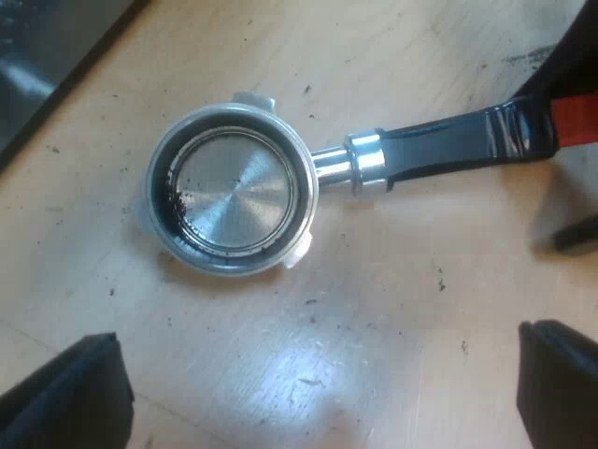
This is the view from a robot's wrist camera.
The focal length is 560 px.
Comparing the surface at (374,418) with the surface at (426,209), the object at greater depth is the surface at (426,209).
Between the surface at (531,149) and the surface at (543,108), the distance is 0.7 in.
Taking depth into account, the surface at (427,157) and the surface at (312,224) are 2.1 in apart.
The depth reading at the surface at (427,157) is 9.1 in.
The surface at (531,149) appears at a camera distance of 9.4 in.
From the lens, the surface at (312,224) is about 9.3 in away.
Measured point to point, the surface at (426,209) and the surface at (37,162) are 6.3 in apart.
